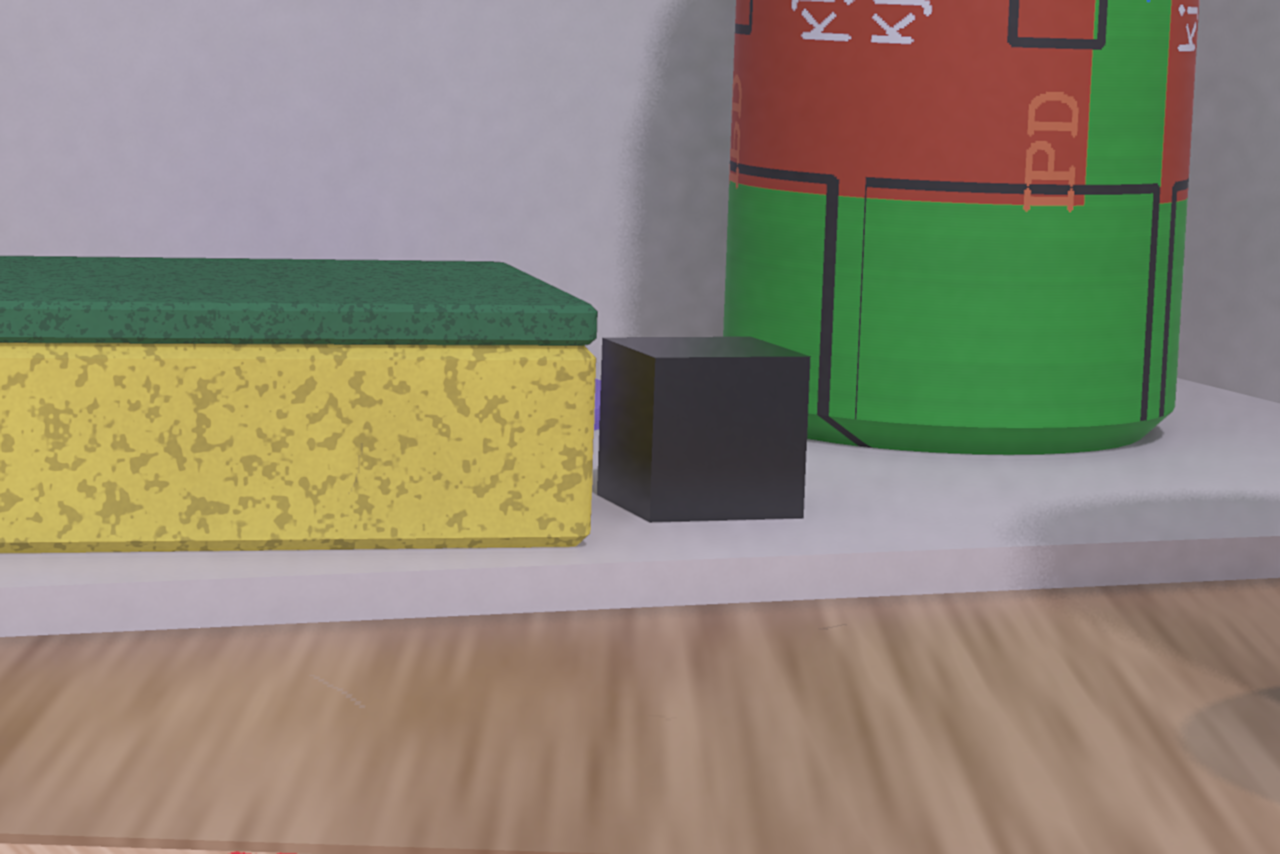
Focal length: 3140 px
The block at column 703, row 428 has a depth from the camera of 495 millimeters.
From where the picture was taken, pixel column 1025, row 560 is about 486 millimeters away.
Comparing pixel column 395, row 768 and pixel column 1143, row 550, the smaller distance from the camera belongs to pixel column 395, row 768.
